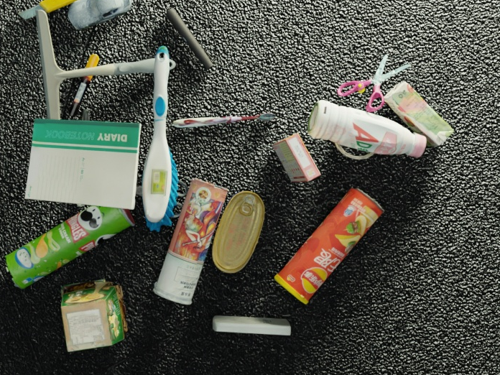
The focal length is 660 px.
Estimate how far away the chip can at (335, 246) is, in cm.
115.5
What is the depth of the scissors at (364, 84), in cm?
116.5
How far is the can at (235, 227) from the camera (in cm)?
117.6
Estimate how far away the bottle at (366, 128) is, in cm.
114.9
